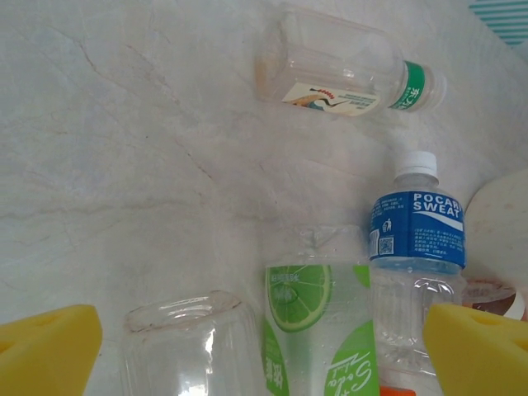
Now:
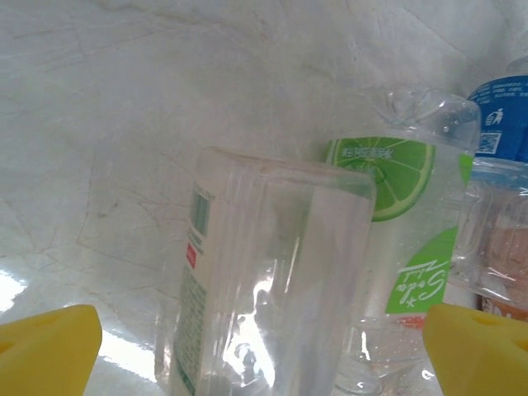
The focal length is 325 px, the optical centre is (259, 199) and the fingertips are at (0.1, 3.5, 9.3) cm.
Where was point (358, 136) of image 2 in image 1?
[279, 265]
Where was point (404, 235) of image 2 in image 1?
[323, 338]
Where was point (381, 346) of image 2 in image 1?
out of view
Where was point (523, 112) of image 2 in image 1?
[402, 220]
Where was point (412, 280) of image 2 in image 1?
[341, 374]
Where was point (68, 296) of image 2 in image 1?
out of view
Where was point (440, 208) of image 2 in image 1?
[348, 310]
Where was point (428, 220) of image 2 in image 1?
[340, 322]
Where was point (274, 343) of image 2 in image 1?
out of view
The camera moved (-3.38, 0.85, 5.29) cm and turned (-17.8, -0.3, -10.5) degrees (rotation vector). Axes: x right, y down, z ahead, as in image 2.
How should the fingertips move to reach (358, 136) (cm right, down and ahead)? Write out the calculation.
Same point in image 1: (279, 265)
Lens distortion: small
Corrected for the turn = (279, 265) rotated by (17.8, 0.3, 10.5) degrees = (277, 166)
Shift in x = 277 - 358 = -81 px
Pixels from centre = 277 - 259 = 18 px
Depth = (focal length * move right - pixels from centre * move ahead) / shift = (325 * (-3.38) - 18 * 5.29) / (-81) = (-1098.5 - 95.22) / (-81) = -1193.72 / (-81) = 14.7 cm
Right of the camera = (x - centre x) * depth / focal length = (358 - 259) * 14.7 / 325 = 4.5 cm
Down from the camera = (y - centre y) * depth / focal length = (136 - 199) * 14.7 / 325 = -2.8 cm
Offset = (right, down, depth) - fingertips = (4.5, -2.8, 14.7) - (0.1, 3.5, 9.3) = (4.4, -6.3, 5.4) cm
Between the fingers? no
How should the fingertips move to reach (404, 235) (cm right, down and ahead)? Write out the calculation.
Same point in image 1: (323, 338)
Lens distortion: small
Corrected for the turn = (323, 338) rotated by (17.8, 0.3, 10.5) degrees = (304, 239)
Shift in x = 304 - 404 = -100 px
Pixels from centre = 304 - 259 = 45 px
Depth = (focal length * move right - pixels from centre * move ahead) / shift = (325 * (-3.38) - 45 * 5.29) / (-100) = (-1098.5 - 238.05) / (-100) = -1336.55 / (-100) = 13.4 cm
Right of the camera = (x - centre x) * depth / focal length = (404 - 259) * 13.4 / 325 = 6.0 cm
Down from the camera = (y - centre y) * depth / focal length = (235 - 199) * 13.4 / 325 = 1.5 cm
Offset = (right, down, depth) - fingertips = (6.0, 1.5, 13.4) - (0.1, 3.5, 9.3) = (5.9, -2.0, 4.1) cm
Between the fingers? no
